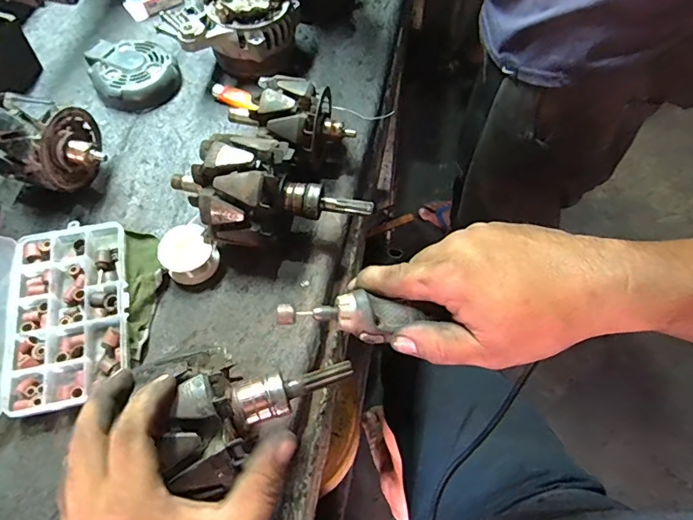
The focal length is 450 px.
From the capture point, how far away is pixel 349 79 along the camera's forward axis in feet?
1.957

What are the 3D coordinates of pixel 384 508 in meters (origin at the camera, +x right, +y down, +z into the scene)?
(0.088, 0.582, 1.070)

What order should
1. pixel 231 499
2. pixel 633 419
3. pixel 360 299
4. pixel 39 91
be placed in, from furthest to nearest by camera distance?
pixel 633 419 > pixel 39 91 > pixel 360 299 > pixel 231 499

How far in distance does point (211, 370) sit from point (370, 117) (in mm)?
366

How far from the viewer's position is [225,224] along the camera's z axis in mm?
414

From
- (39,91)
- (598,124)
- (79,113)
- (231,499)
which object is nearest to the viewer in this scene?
(231,499)

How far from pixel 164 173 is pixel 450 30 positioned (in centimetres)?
78.3

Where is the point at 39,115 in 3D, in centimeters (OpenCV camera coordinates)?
(-29.8, -14.0, 42.8)

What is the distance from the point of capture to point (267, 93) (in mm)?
455

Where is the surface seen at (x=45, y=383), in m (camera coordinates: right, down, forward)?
(-0.256, 0.104, 0.375)

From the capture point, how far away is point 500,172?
750 mm

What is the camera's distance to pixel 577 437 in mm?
1178

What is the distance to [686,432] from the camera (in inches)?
43.55

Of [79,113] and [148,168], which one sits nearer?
[79,113]

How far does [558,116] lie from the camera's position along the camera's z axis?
2.083 ft

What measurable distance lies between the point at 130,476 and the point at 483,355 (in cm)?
21.6

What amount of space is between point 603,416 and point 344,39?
3.583ft

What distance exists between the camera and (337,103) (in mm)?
578

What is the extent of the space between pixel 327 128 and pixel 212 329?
23.9 centimetres

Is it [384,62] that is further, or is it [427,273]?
[384,62]

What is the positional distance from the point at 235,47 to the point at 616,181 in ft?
5.061

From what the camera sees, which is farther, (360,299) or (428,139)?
(428,139)

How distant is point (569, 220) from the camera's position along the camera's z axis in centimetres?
158.6
